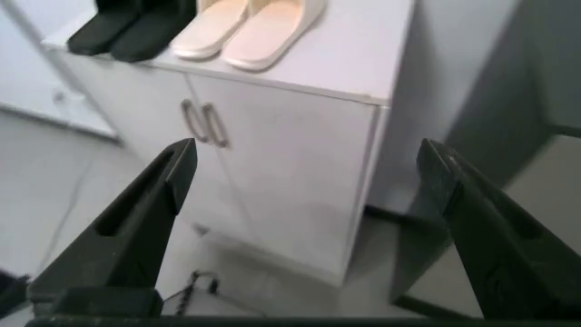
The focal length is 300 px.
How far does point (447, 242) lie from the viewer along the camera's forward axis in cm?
47.6

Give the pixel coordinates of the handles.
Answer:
(208, 108)

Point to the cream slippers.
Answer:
(246, 23)
